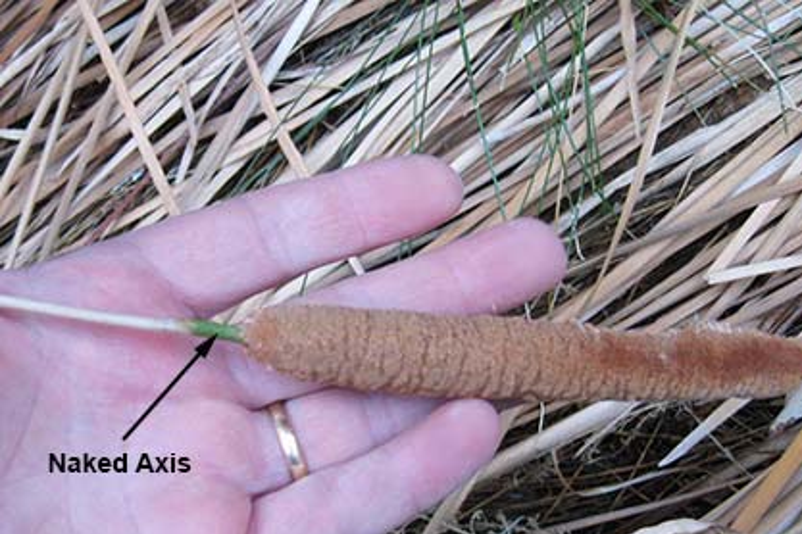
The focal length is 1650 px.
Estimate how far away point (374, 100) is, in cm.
48.5
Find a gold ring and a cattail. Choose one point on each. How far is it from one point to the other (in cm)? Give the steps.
Gold ring: at (289, 442), depth ≈ 43.1 cm
Cattail: at (522, 356), depth ≈ 40.1 cm
Difference in the image plane ≈ 6.4 cm
Depth difference = 43.1 - 40.1 = 3.0 cm
Distance = √(difference in the image plane² + depth difference²) = √(6.4² + 3.0²) = 7.1 cm
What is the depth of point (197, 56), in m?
0.495
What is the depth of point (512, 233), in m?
0.442
